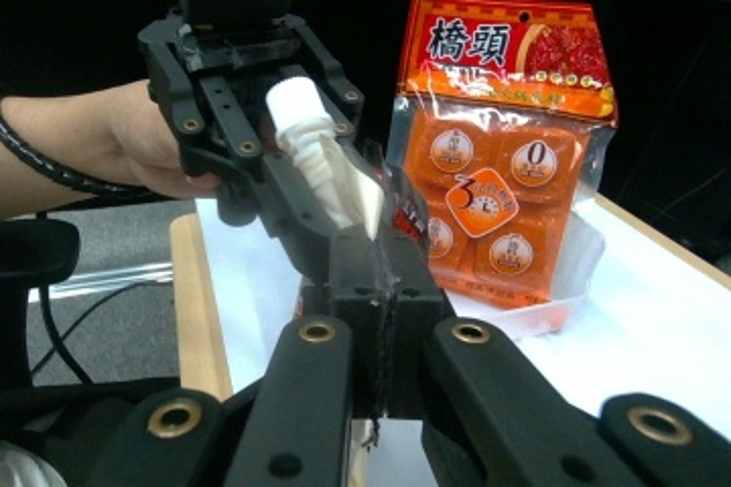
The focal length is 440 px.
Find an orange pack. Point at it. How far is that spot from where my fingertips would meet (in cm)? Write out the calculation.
Where the fingertips would meet: at (358, 268), depth: about 11.2 cm
Orange pack: at (502, 126), depth: about 37.3 cm
Ahead = object depth - fingertip depth = 37.3 - 11.2 = 26.1 cm
Right of the fingertips: about 14.2 cm
Down from the fingertips: about -10.5 cm
Distance = sqrt(ahead^2 + right^2 + down^2) = sqrt(26.1^2 + 14.2^2 + (-10.5)^2) = 31.5 cm
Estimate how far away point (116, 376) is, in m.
1.11
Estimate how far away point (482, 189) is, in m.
0.38
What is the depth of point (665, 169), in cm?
137.8
